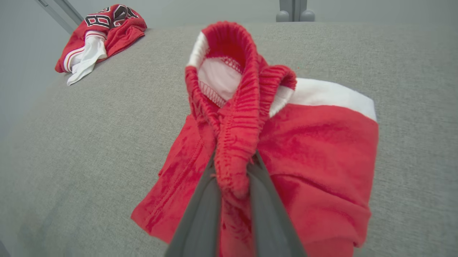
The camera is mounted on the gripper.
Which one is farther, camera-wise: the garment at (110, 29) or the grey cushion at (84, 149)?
I'd go with the garment.

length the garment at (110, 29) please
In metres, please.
My estimate is 0.226 m.

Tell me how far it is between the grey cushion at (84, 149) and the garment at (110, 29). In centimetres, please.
~29.0 cm

